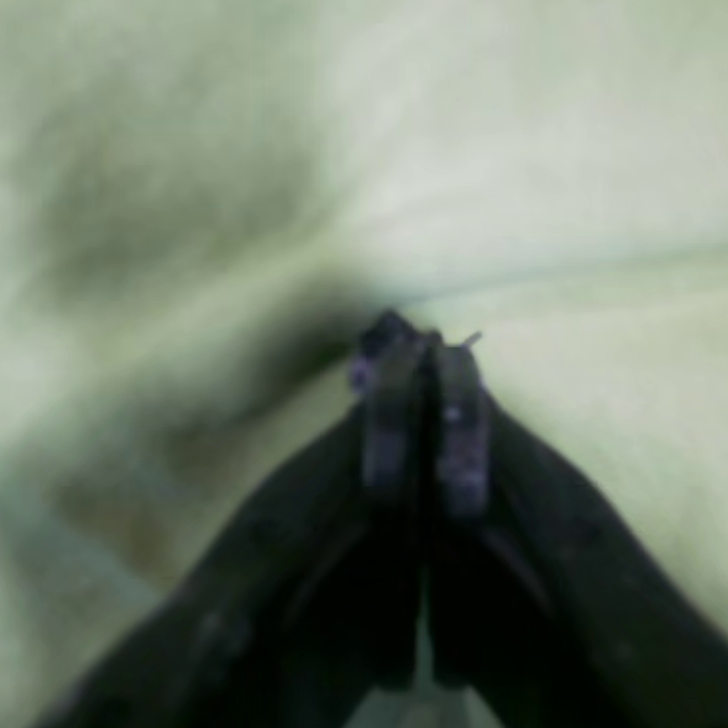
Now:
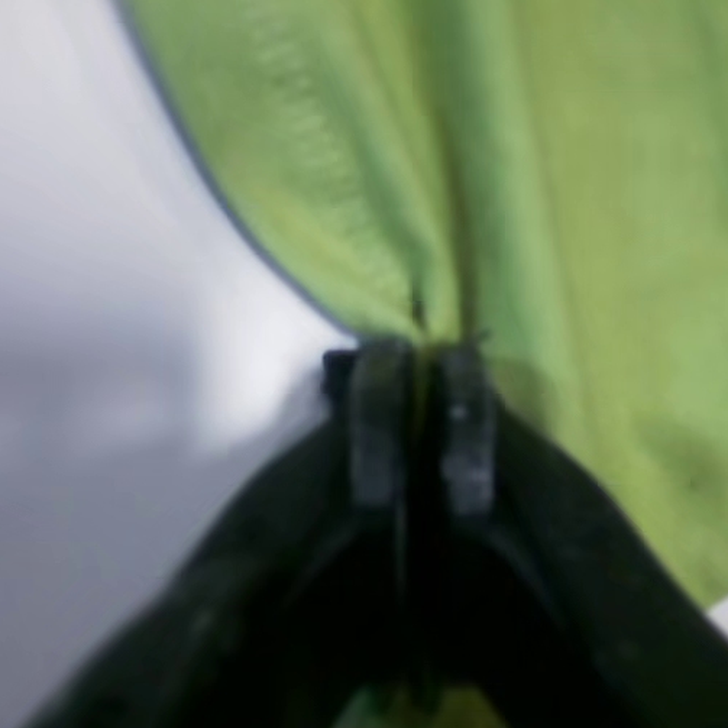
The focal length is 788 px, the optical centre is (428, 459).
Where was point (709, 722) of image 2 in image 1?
on the gripper
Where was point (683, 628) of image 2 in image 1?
on the gripper
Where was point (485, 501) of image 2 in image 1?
on the gripper
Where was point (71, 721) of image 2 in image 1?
on the gripper
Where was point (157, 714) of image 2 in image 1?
on the gripper
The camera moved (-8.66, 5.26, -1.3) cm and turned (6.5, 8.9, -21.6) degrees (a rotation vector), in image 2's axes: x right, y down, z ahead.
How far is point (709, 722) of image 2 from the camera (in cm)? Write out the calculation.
Match in image 1: it moves with the camera, so can't triangulate
Depth ≈ 5.8 cm
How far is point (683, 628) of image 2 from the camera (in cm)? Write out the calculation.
Match in image 1: it moves with the camera, so can't triangulate
Depth ≈ 6.7 cm
